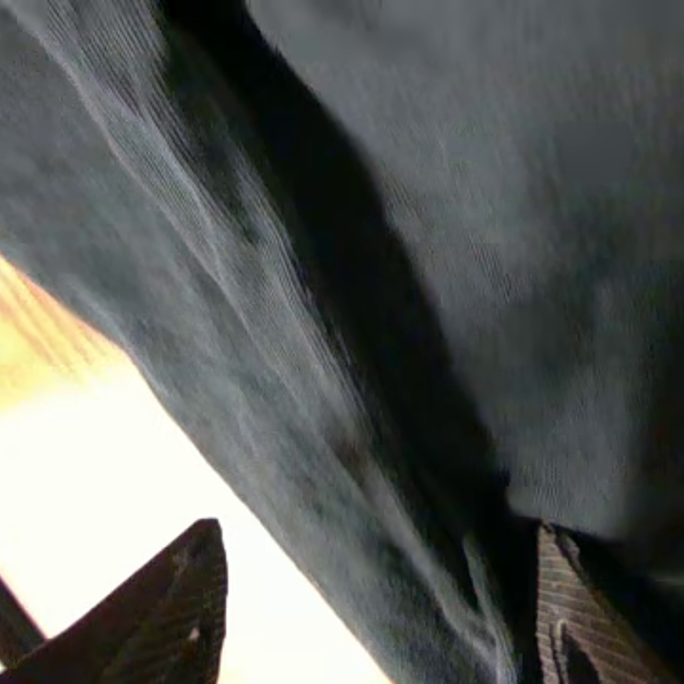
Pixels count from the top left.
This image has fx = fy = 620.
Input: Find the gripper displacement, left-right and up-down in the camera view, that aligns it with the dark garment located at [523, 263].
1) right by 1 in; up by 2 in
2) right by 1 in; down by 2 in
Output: 1
